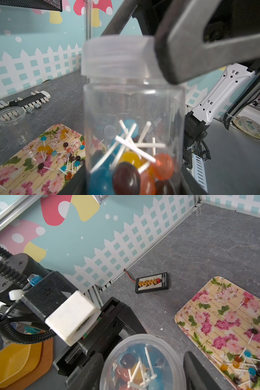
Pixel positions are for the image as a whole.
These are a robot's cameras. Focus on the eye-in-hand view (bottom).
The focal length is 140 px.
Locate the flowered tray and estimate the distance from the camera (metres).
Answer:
(213, 316), 0.400 metres

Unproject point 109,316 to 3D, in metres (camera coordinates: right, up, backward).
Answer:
(-0.025, -0.028, -0.176)

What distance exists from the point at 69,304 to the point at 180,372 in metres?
0.086

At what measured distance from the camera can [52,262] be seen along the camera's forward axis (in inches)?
24.09

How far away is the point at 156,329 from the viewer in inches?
18.73

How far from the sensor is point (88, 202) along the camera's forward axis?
0.539 m

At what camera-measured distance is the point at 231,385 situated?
1.041 feet

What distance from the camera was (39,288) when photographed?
10.8cm

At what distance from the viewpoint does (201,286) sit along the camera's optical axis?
18.39 inches

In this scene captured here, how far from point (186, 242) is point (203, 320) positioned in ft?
1.141

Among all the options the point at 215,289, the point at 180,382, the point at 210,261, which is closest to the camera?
the point at 180,382

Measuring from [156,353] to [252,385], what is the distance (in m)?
0.373

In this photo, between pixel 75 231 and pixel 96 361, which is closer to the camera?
pixel 96 361

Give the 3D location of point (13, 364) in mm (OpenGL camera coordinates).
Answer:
(-570, -333, -740)

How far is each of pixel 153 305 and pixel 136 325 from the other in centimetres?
35.9

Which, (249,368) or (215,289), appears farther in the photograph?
(215,289)

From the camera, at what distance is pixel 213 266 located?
480 mm

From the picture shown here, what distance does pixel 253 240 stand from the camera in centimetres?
44.8
